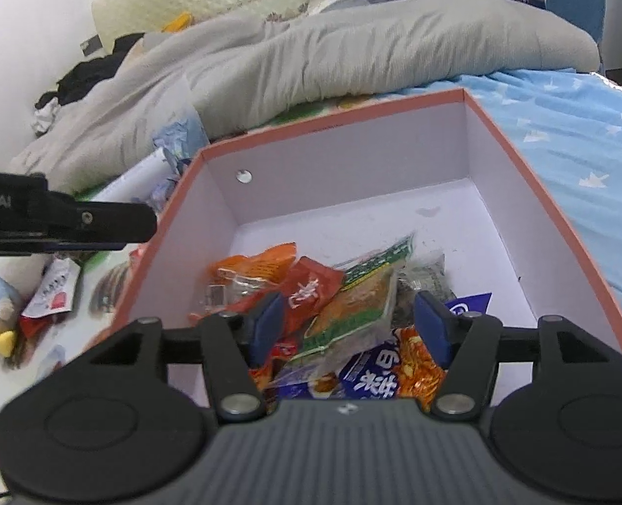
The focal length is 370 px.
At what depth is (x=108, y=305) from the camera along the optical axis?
44.0 centimetres

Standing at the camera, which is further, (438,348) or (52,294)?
(52,294)

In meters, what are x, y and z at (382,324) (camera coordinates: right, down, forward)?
(0.043, 0.045, 0.221)

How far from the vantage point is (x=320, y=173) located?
1.353 feet

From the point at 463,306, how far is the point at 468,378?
0.149 metres

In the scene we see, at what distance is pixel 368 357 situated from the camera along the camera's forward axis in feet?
0.809

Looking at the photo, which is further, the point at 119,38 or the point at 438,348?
the point at 119,38

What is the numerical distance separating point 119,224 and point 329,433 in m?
0.125

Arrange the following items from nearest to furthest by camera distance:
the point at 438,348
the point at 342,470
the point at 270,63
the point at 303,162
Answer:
the point at 342,470
the point at 438,348
the point at 303,162
the point at 270,63

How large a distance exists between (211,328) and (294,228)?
347mm

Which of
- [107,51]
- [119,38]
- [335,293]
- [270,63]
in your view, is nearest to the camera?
[335,293]

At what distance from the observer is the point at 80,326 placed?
1.395ft

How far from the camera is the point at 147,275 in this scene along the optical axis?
281 mm

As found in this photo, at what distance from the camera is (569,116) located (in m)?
0.412

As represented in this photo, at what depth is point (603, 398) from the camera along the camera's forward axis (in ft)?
0.155

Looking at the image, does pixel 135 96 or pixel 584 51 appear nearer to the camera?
pixel 584 51

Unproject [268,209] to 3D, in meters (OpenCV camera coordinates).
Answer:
(-0.053, -0.053, 0.453)

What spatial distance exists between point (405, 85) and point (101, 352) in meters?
0.657

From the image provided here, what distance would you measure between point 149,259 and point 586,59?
2.570 ft

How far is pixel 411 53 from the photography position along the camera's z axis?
0.565 meters

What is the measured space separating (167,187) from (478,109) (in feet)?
1.416

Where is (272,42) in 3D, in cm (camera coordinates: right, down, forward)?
(-8.3, -40.2, 62.7)

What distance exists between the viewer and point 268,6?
1500mm
